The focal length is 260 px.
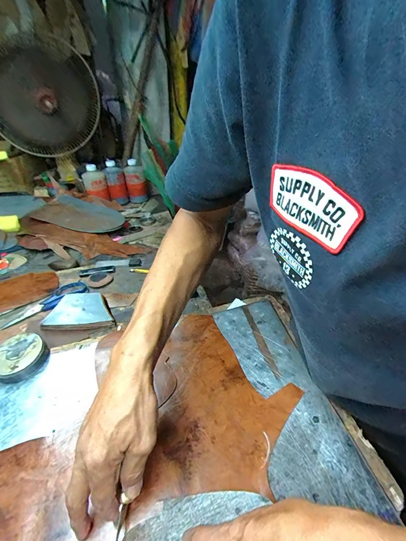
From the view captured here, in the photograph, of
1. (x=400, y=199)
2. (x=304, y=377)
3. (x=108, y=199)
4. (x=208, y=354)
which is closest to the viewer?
(x=400, y=199)

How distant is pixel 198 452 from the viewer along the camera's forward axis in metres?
0.312

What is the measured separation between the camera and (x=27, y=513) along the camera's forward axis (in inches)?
10.91

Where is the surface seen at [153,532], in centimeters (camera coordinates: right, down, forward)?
(-4.9, 25.9, 26.1)

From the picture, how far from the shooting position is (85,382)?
1.296 ft

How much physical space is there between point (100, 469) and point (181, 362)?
180 mm

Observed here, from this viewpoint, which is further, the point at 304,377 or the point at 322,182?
the point at 304,377

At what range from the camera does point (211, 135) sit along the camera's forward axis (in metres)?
0.239

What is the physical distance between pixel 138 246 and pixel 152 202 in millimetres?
327

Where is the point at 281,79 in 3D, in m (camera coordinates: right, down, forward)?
(0.055, -0.133, 0.184)

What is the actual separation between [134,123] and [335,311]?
100.6 cm

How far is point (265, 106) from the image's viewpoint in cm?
19.7

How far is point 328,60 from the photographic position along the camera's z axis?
0.525 feet

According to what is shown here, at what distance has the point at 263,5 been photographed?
174mm

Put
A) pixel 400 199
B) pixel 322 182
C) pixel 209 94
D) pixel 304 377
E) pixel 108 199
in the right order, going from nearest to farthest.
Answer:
pixel 400 199 < pixel 322 182 < pixel 209 94 < pixel 304 377 < pixel 108 199

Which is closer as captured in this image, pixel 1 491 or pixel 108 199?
pixel 1 491

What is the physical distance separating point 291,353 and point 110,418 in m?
0.267

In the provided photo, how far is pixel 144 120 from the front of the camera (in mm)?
945

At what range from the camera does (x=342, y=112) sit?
0.161 meters

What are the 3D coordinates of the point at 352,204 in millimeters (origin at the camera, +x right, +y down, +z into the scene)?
(96, -43, 169)

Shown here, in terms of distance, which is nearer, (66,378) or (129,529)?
(129,529)

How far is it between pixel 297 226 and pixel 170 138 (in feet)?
3.350

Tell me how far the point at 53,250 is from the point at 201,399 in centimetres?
61.6
